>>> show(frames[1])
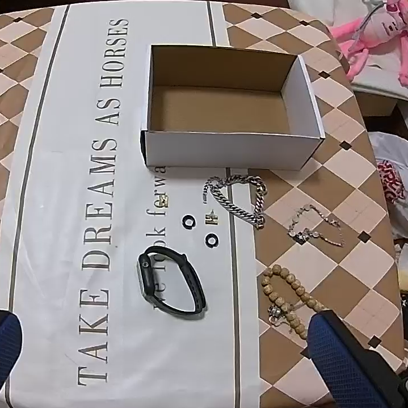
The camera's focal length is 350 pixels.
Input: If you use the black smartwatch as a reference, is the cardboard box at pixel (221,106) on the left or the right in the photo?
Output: Right
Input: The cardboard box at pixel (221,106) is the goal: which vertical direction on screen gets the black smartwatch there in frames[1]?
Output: Up
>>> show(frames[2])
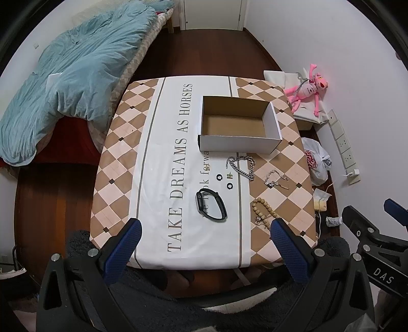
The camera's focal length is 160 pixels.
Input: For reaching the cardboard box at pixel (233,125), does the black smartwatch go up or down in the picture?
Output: Up
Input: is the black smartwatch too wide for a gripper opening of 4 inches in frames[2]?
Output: Nope
